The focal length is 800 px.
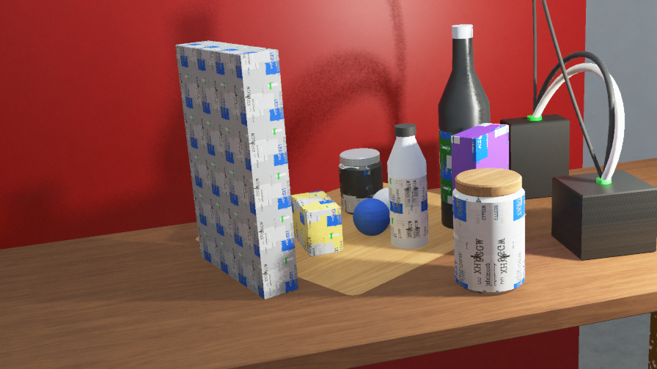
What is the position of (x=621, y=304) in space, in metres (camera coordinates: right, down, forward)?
(0.350, 0.143, 0.959)

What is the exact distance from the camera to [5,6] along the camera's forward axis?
57.82 inches

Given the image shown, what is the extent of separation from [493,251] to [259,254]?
0.29 meters

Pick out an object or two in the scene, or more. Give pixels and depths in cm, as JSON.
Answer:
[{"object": "jar", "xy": [489, 230], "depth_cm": 95.6}, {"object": "bottle", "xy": [408, 190], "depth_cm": 112.7}, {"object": "box", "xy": [317, 223], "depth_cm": 113.7}]

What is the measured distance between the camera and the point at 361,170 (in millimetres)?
1282

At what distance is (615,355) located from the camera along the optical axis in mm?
2662

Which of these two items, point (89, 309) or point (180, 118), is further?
point (180, 118)

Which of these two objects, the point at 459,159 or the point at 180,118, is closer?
the point at 459,159

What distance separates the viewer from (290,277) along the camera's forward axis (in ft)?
3.38

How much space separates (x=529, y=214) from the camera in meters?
1.26

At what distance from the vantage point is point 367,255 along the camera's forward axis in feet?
3.73

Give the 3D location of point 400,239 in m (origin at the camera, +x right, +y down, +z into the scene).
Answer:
(0.104, 0.078, 1.152)

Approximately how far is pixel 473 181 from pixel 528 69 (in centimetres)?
86.2

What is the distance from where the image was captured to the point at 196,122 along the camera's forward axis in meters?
1.09

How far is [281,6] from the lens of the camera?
1.59 meters

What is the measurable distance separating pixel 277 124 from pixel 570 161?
3.470 feet

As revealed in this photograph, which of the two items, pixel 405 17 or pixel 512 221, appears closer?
pixel 512 221

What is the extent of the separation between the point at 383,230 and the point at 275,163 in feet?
0.91
